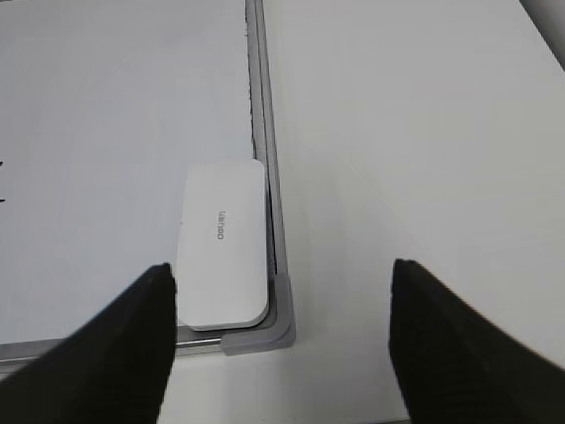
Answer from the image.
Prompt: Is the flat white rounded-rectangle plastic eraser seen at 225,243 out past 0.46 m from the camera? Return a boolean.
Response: false

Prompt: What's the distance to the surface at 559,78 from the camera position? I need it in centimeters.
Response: 43.3 cm

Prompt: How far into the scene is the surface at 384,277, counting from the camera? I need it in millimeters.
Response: 344 mm

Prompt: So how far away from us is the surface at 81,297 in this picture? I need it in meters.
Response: 0.352 m

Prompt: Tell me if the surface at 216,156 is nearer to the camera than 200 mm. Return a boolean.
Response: false

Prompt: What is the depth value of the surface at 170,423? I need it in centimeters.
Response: 30.6 cm

